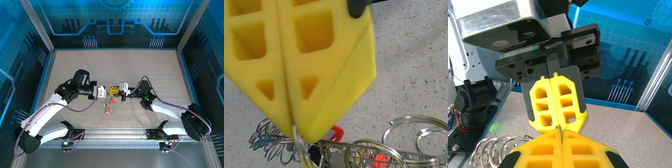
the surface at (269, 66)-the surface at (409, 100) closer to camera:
the surface at (269, 66)
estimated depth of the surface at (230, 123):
43.8 cm
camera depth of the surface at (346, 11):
6.4 cm
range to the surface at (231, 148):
41.3 cm
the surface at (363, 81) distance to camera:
7.9 cm
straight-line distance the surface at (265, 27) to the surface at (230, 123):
42.2 cm
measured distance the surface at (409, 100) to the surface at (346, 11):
27.8 cm
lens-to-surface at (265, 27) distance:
6.7 cm
